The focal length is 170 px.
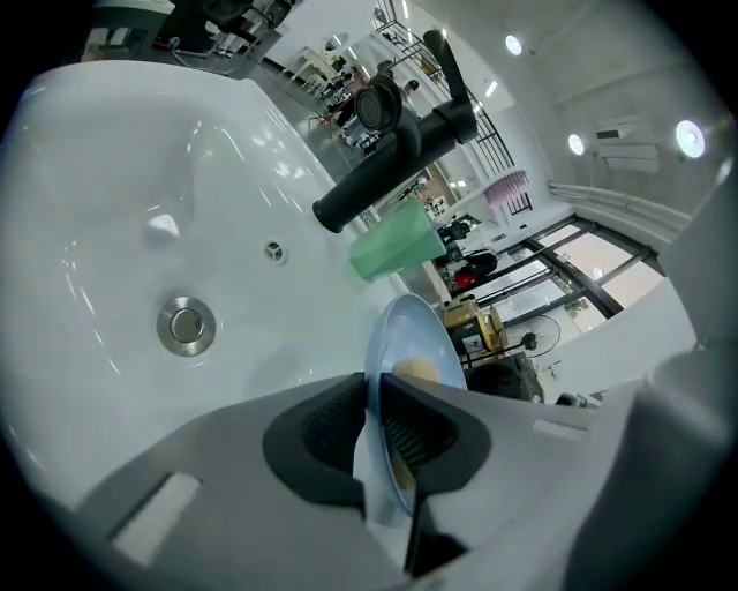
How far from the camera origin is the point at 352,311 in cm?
15.7

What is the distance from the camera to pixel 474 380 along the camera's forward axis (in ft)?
4.53

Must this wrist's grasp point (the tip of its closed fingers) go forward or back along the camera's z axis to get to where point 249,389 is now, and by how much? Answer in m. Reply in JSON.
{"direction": "back", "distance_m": 0.036}

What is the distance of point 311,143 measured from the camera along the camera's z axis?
140.5 cm

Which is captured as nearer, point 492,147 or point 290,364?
point 290,364

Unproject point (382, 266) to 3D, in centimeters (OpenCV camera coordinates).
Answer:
(1.1, -2.6, 17.9)

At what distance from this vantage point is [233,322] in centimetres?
8.0

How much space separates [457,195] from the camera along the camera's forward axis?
179.65 inches

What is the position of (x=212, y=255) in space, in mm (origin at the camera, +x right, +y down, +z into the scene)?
(-95, -21, 82)

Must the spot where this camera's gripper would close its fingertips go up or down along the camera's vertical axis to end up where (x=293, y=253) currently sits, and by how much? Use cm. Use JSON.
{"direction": "up", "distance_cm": 8.4}

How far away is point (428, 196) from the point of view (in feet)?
15.82

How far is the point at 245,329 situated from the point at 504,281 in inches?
167.83

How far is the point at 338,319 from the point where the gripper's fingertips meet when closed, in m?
0.06

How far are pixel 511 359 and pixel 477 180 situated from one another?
197.46 inches

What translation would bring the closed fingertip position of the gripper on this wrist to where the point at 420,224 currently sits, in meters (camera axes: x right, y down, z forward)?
(0.035, -0.113, 0.036)

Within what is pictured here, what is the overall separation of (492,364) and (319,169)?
6.142ft

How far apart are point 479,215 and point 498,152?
1.92m

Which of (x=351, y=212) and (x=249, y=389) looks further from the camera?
(x=351, y=212)

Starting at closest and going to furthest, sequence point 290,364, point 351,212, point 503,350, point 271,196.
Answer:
point 290,364
point 271,196
point 351,212
point 503,350

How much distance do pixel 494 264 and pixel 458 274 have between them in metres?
0.80

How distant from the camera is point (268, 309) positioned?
9.9 centimetres

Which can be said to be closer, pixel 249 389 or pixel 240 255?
pixel 249 389

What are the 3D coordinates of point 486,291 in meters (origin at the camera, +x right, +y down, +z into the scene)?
(2.441, -0.001, 3.354)

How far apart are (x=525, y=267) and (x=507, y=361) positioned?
2.96 metres

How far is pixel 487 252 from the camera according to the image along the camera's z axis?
3390 millimetres

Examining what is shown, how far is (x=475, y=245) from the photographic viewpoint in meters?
4.24

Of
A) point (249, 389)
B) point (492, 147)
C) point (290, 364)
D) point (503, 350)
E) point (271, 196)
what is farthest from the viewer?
point (492, 147)
